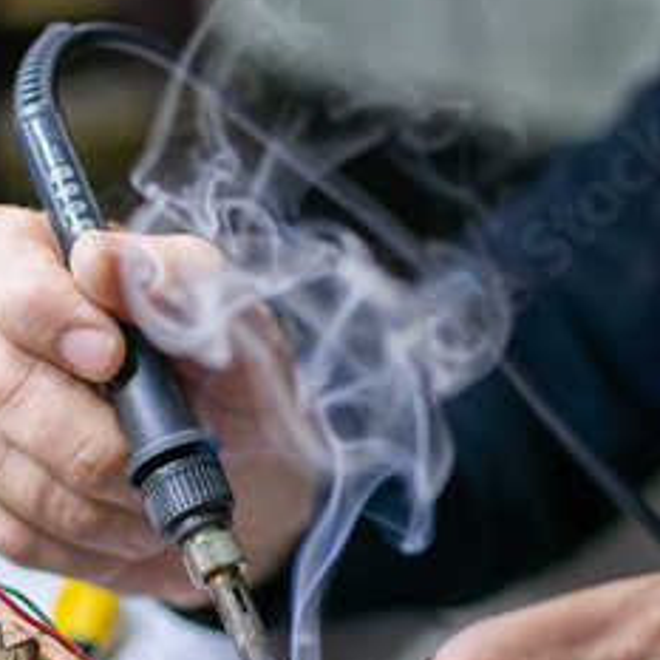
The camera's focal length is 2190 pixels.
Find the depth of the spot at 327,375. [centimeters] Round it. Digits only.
65
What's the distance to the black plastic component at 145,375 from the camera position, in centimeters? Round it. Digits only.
52
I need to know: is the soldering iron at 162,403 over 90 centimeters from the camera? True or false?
False.
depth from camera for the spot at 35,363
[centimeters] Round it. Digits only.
55
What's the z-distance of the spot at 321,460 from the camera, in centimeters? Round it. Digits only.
64
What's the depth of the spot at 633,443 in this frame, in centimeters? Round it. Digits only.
77
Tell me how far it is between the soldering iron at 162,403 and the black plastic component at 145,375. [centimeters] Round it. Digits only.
1
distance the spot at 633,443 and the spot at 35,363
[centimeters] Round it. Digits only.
29
